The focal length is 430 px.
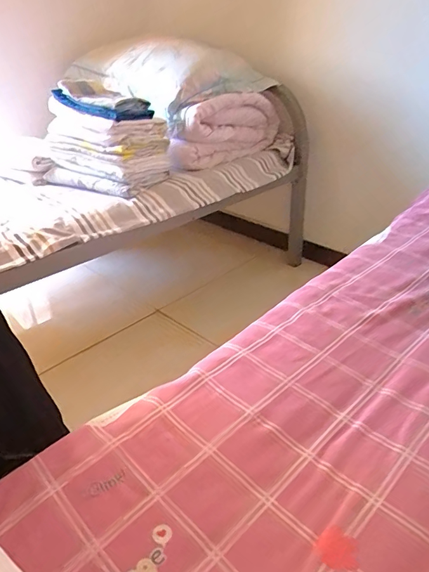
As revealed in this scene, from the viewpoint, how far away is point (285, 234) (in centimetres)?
183.5

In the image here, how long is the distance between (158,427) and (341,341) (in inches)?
10.88

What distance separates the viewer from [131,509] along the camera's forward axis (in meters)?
0.393

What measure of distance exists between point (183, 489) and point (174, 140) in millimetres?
1115

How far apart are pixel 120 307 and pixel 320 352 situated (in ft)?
4.102

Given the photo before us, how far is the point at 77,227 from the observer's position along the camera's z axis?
1.043m

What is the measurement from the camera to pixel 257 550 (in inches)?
14.29

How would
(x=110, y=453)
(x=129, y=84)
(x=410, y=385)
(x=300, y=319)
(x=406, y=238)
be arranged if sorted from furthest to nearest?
(x=129, y=84), (x=406, y=238), (x=300, y=319), (x=410, y=385), (x=110, y=453)

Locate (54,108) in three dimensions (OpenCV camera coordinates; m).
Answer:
(-0.460, -0.511, 1.229)

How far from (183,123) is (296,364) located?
0.971 meters

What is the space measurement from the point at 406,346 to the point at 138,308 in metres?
1.222

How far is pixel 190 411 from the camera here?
1.601 ft

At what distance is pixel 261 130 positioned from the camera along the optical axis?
150.1cm

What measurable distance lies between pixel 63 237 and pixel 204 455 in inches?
28.21

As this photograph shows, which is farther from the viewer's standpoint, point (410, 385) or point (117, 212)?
point (117, 212)

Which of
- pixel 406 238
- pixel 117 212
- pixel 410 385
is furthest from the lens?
pixel 117 212

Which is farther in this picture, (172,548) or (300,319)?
(300,319)

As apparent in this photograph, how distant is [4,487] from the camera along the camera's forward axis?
412 mm

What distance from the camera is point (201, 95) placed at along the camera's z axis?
1.272 m

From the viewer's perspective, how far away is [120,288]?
68.68 inches

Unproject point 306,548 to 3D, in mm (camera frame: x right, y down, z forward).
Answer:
(79, 224, 364)

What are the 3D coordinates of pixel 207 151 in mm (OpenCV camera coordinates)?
(-22, -439, 1396)

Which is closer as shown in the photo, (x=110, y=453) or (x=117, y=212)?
(x=110, y=453)
